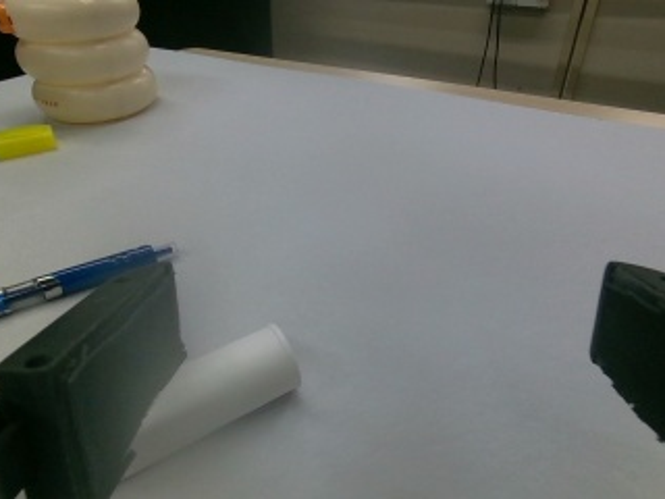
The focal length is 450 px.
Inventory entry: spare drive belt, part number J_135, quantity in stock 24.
**Question:** The spot at pixel column 518, row 339 — depth (mm)? Just the number.
**Answer:** 180

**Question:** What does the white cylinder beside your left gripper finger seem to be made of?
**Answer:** Paper or smooth plastic.

**Question:** Is the blue pen at column 40, row 287 located more distant from the camera compared to the short white cylinder at column 217, row 391?
**Answer:** Yes

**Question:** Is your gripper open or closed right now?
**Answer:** It's open.

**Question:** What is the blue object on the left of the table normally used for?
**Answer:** Writing or drawing.

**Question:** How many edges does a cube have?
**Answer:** Twelve edges.

**Question:** Under 230 mm from the camera, the spot at pixel column 337, row 165?
**Answer:** No

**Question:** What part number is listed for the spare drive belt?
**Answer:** The spare drive belt's part number is J_135.

